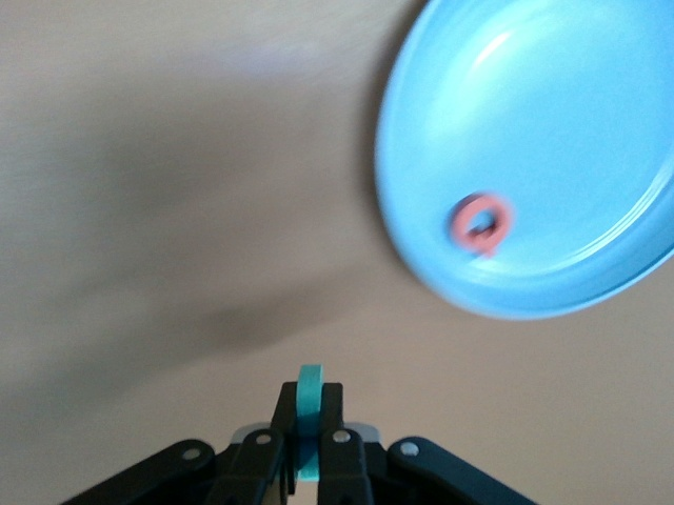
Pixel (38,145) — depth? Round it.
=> 18 cm
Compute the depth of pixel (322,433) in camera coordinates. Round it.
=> 12 cm
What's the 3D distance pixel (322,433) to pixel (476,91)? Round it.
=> 17 cm
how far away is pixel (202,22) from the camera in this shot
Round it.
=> 17 cm
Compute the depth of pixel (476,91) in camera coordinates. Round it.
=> 20 cm
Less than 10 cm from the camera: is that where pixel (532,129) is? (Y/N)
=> N
